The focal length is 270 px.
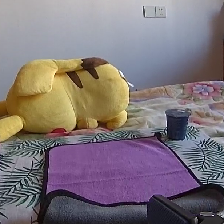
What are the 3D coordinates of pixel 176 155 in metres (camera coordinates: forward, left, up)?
(0.551, -0.136, -0.088)

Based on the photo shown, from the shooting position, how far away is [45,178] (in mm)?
457

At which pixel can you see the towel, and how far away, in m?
(116, 170), 0.494 m

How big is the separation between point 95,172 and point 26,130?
314mm

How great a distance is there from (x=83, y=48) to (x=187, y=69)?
746 millimetres

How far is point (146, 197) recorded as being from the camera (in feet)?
1.33

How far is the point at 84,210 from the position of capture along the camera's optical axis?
1.132 ft

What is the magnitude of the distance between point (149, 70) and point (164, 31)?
292 mm

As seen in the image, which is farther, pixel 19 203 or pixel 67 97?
pixel 67 97

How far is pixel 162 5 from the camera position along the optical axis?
5.606ft

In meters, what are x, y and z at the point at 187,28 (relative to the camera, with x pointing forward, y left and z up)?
(1.784, -0.543, 0.580)

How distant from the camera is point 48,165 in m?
0.51

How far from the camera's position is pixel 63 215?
1.075 ft

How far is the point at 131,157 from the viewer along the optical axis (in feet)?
1.78

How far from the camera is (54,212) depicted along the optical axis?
0.33m

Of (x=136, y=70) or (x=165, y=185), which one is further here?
(x=136, y=70)

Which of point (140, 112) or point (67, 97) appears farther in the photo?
point (140, 112)

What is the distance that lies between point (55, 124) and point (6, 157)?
0.21m
